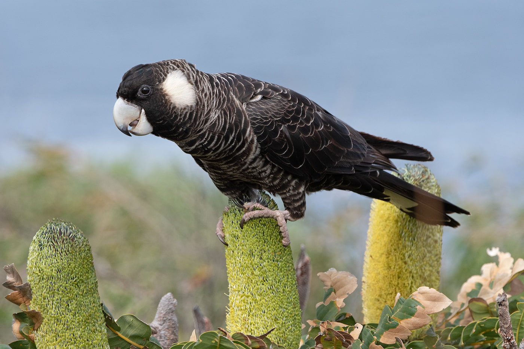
(1) Can you measure the surface at x=198, y=98 to the black cockatoo at x=268, y=140? Round it.
Solution: ~5 inches
(2) Is the banksia cone at x=399, y=249 further away from the camera than the black cockatoo?
Solution: No
(3) How far is the banksia cone at x=399, y=249 away from the surface at x=283, y=296? Round it.
Solution: ~7 inches
(4) Can you estimate how far the surface at x=261, y=95 is from the surface at x=320, y=163? Round it.
Solution: ~6 inches
(5) Distance of the surface at x=261, y=95 from the lens? Round it.
Solution: ~44 inches
(6) Compared with the surface at x=320, y=163, is the surface at x=283, y=296 closer to the camera?
Solution: Yes
(7) Need depth of the surface at x=198, y=98 from the camera. Round it.
Solution: ~42 inches
